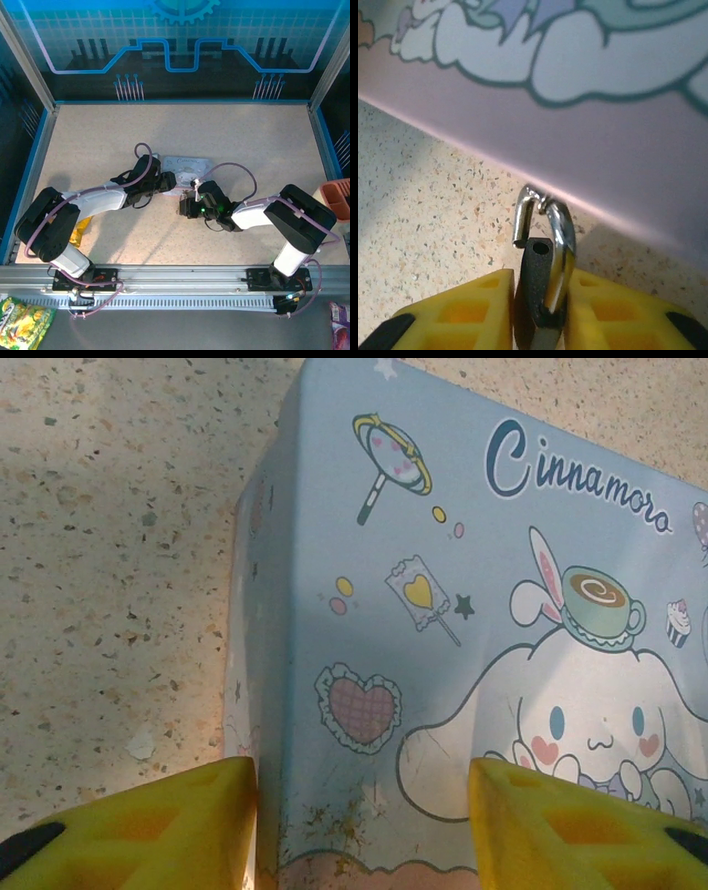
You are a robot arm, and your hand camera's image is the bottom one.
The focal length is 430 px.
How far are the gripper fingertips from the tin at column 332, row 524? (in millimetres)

about 55 mm

